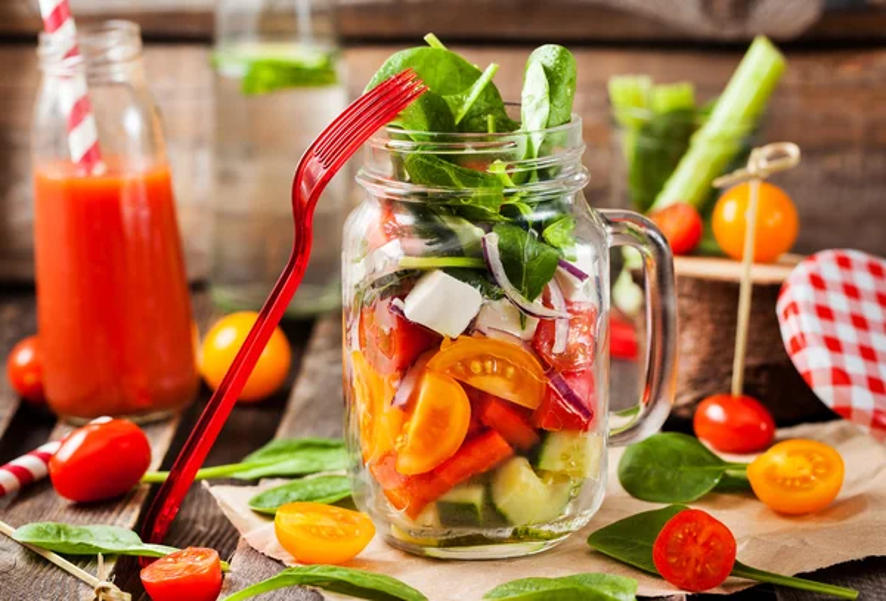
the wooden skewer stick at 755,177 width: 3 mm
